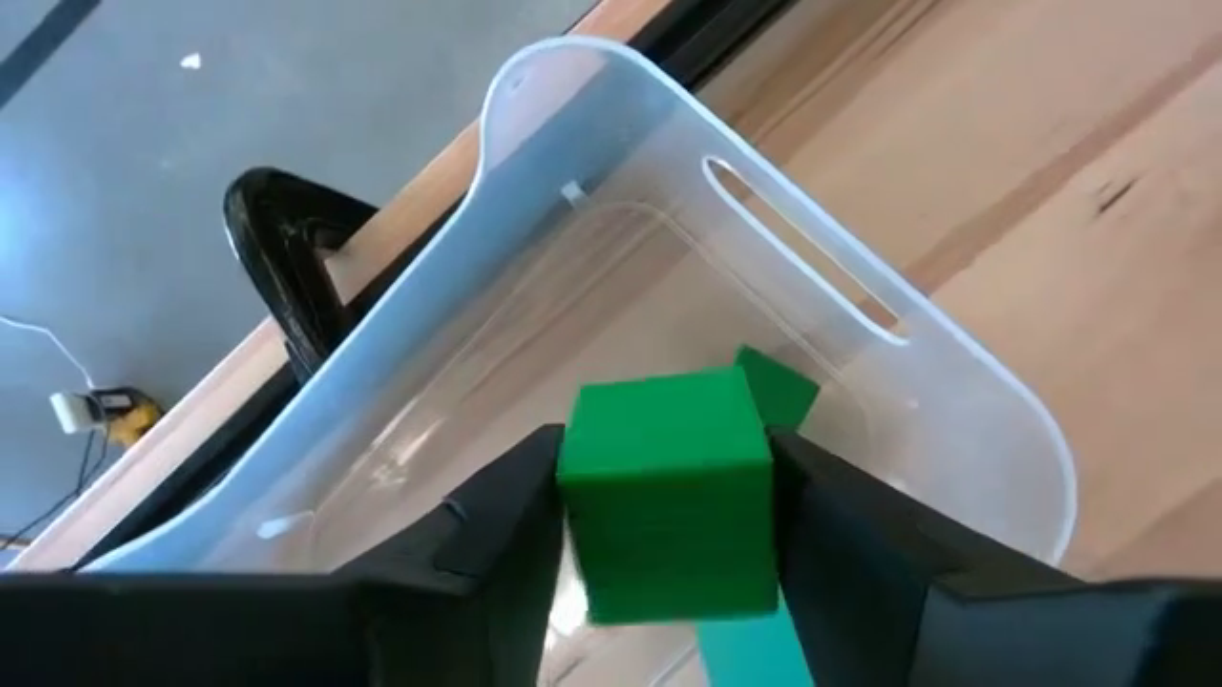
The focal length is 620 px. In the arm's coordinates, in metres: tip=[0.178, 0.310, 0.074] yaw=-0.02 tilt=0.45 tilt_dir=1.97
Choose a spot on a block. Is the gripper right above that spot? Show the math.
Block: pixel (663, 470)
Going straight down, the gripper lands at: (672, 457)
Offset right in the picture ~ 0.001 m
Offset up in the picture ~ 0.001 m
Picture right, in the arm's axes = (cos(yaw), sin(yaw)) = (cos(-0.02), sin(-0.02)) = (1.000, -0.020)
Picture up, in the arm's axes = (-sin(yaw), cos(yaw)) = (0.020, 1.000)
Move = offset right * picture right + offset up * picture up = 0.001 * (1.000, -0.020) + 0.001 * (0.020, 1.000) = (0.001, 0.001) m
Target = tip + move = (0.178, 0.310) + (0.001, 0.001) = (0.179, 0.311) m
Length of the move = sqrt(0.001**2 + 0.001**2) = 0.001 m
Lined up (within 0.02 m)? 0.001 < 0.02, so yes
